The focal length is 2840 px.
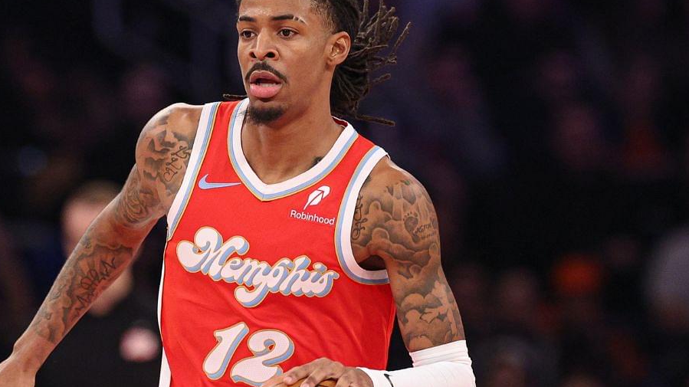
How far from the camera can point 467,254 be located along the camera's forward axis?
2043 centimetres

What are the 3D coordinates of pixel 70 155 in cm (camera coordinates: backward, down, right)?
(-1925, -26, -186)

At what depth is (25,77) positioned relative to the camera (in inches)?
821

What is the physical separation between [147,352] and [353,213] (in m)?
4.87

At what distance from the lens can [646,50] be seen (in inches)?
915

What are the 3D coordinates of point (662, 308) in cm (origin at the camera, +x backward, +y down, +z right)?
(-1954, 79, 219)

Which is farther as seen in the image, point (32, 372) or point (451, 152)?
point (451, 152)

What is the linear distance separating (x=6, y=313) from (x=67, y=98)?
420cm

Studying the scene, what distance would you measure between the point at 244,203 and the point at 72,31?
44.4 ft

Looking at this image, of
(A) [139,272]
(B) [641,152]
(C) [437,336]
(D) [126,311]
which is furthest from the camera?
(B) [641,152]

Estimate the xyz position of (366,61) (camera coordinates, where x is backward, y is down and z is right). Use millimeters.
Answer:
(-9187, -426, 72)

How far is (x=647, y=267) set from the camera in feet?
66.2

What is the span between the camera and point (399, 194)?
328 inches

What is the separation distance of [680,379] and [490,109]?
516 cm

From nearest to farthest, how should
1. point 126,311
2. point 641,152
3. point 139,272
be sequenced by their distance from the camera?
point 126,311
point 139,272
point 641,152

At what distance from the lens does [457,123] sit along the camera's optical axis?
2292 cm

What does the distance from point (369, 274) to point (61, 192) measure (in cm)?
1037

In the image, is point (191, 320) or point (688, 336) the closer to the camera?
point (191, 320)

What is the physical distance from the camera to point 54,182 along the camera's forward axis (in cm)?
1872

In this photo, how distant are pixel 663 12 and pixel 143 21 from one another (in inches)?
168

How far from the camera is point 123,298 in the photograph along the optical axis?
1340 centimetres

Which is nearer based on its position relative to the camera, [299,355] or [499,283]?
[299,355]

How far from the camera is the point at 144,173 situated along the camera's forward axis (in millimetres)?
8834
